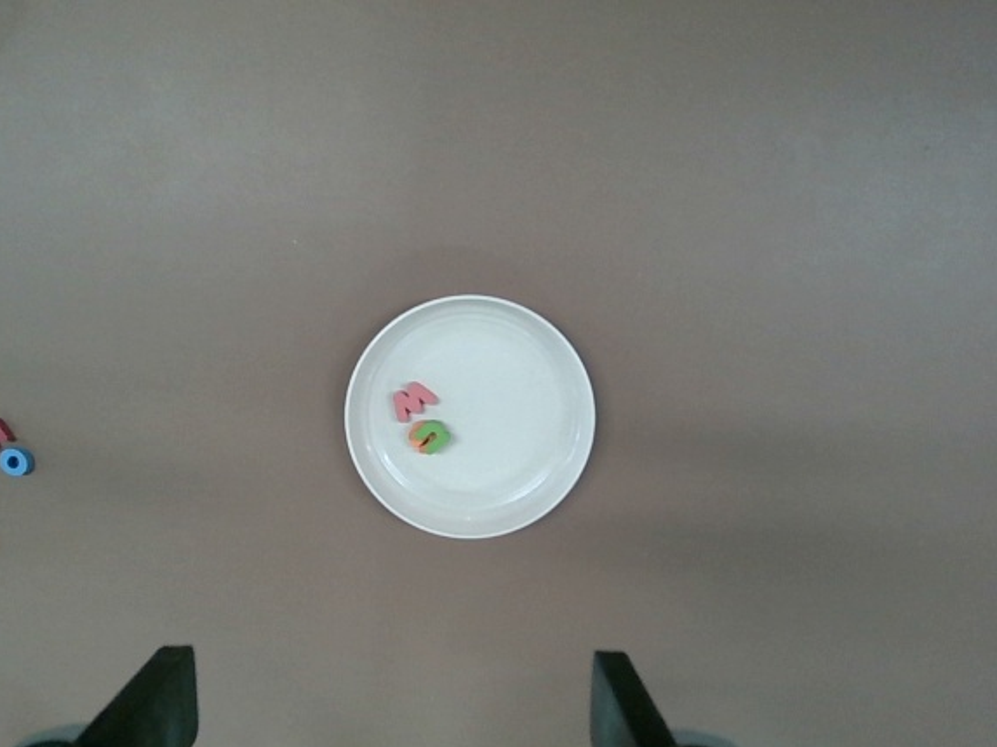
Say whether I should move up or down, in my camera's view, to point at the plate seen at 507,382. Up in the wrist-cam view.
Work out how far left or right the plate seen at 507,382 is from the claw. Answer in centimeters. Best guess: 6.5 cm right.
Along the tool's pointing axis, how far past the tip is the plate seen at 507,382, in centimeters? Something like 38.9 cm.
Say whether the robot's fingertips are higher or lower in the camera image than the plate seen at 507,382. The robot's fingertips are lower in the camera image.
